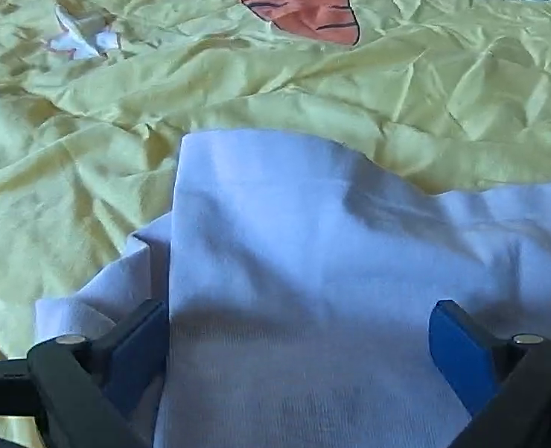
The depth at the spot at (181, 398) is 14 centimeters.
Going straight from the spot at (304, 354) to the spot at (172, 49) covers 19 centimeters.
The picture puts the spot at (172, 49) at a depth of 29 centimeters.
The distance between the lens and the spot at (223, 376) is 15 centimeters.
